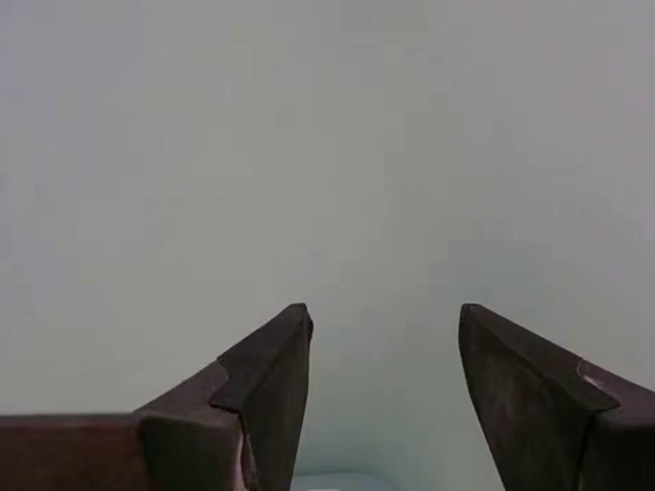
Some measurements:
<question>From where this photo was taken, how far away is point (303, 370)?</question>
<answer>about 3.7 in</answer>
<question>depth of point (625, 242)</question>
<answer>about 8.6 in</answer>
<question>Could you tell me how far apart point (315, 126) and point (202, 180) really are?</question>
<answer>about 2.7 in</answer>
